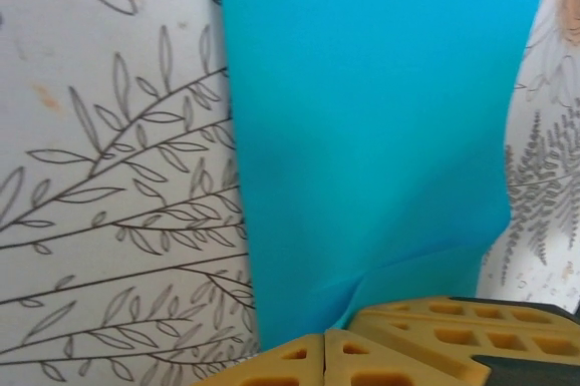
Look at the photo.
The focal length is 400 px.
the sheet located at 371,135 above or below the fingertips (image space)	Above.
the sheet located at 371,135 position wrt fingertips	11 millimetres right; 46 millimetres up; 22 millimetres forward.
